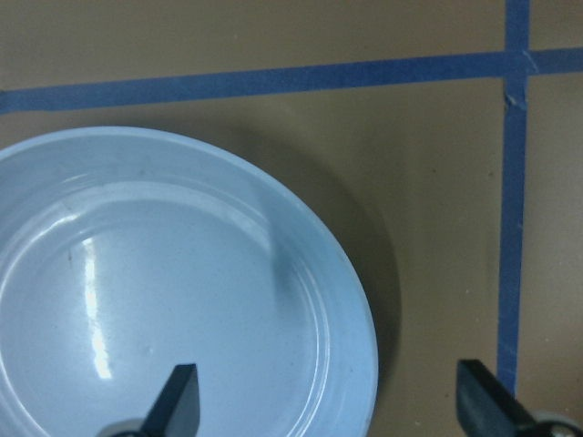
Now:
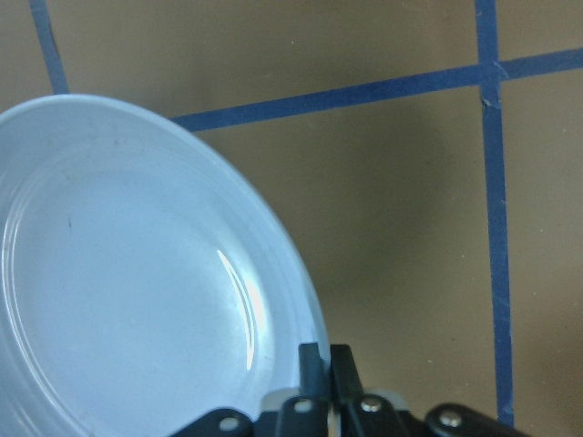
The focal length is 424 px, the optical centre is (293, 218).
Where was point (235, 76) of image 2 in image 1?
[189, 34]
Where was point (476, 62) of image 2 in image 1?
[502, 48]
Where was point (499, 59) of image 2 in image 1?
[529, 48]
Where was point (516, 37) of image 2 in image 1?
[550, 23]
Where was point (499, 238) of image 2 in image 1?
[512, 270]
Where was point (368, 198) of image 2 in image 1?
[356, 212]
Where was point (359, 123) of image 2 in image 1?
[351, 112]
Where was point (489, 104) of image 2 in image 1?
[514, 102]
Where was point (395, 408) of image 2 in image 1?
on the gripper
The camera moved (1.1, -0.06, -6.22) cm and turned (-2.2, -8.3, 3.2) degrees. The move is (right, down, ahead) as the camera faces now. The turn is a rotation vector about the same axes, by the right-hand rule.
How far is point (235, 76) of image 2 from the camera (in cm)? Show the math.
In image 1: (189, 34)
Lens distortion: small
Without the rotation = (189, 34) rotated by (2.2, 8.3, -3.2) degrees = (241, 24)
Disparity in y = 24 - 76 = -52 px
Pixels from centre = 24 - 218 = -194 px
Depth = (focal length · move down - pixels from centre · move ahead) / disparity = (424 · (-0.06) - (-194) · (-6.22)) / (-52) = (-25.44 - 1206.68) / (-52) = -1232.12 / (-52) = 23.7 cm
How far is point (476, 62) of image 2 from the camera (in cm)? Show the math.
In image 1: (502, 48)
Lens distortion: small
Without the rotation = (502, 48) rotated by (2.2, 8.3, -3.2) degrees = (578, -2)
Disparity in x = 578 - 476 = 102 px
Pixels from centre = 578 - 293 = 285 px
Depth = (focal length · move right - pixels from centre · move ahead) / disparity = (424 · 1.1 - 285 · (-6.22)) / 102 = (466.4 - (-1772.7)) / 102 = 2239.1 / 102 = 22.0 cm
